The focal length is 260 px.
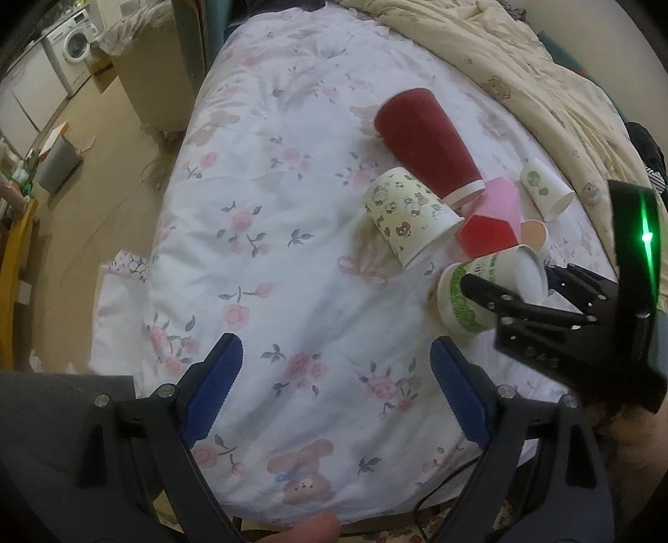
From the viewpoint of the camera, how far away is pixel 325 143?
0.262 meters

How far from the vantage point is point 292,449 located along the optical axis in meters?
0.155

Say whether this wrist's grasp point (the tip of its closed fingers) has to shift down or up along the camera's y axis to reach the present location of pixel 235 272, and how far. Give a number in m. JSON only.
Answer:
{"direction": "up", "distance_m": 0.031}

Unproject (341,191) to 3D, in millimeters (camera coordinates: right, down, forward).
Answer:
(6, -76, 245)

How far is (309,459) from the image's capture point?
6.11 inches

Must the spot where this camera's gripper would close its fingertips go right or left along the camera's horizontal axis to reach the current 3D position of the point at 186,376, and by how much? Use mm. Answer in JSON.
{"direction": "left", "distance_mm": 53}

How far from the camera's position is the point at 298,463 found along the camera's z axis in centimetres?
15.2

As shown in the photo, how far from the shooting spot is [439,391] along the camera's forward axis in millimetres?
196

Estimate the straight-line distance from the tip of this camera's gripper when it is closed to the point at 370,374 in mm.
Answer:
83

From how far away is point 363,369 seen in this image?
19.2 centimetres

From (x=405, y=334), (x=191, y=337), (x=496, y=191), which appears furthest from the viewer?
(x=496, y=191)

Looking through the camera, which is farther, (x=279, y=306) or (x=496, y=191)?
(x=496, y=191)

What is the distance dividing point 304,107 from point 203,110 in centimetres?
13.2

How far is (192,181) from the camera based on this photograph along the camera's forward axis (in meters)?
0.205

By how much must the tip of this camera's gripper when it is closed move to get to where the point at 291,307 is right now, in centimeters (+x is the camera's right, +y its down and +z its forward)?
(-3.4, -0.4, 6.7)

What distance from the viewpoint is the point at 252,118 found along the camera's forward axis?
0.825 feet

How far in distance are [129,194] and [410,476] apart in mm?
1099

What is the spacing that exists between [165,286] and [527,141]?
582 millimetres

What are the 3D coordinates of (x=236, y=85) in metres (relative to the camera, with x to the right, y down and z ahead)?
(-0.133, -0.245, 0.262)

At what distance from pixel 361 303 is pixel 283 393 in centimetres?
9.6

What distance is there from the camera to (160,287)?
173 millimetres

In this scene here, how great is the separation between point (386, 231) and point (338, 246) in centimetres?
4.5

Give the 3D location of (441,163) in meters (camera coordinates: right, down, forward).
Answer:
(0.104, -0.103, 0.222)

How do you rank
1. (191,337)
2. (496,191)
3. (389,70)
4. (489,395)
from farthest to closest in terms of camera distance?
(389,70)
(496,191)
(191,337)
(489,395)

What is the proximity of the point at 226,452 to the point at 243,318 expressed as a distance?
106 mm

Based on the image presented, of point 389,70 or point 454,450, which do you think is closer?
point 454,450

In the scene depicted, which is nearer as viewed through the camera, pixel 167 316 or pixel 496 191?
pixel 167 316
